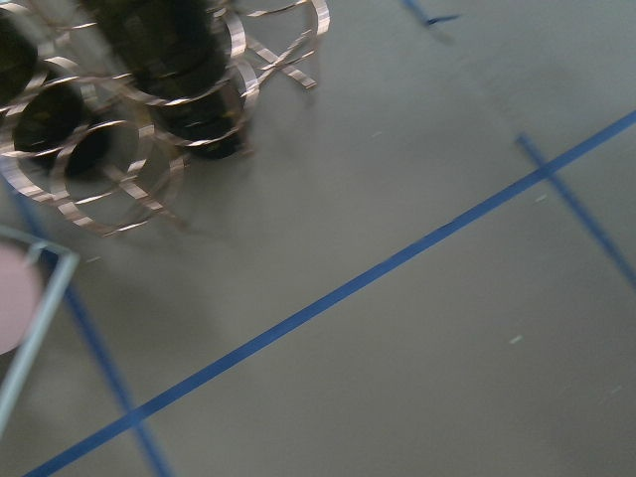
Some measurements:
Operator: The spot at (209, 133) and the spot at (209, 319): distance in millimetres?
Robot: 144
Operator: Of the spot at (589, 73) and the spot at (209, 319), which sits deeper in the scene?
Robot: spot at (589, 73)
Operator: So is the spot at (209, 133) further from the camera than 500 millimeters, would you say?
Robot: No
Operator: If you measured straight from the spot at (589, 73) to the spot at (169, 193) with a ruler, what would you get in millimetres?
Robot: 404
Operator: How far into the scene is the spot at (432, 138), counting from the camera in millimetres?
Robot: 403
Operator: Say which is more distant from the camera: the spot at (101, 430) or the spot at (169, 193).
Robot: spot at (169, 193)
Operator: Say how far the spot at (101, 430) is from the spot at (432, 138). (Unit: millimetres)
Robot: 344
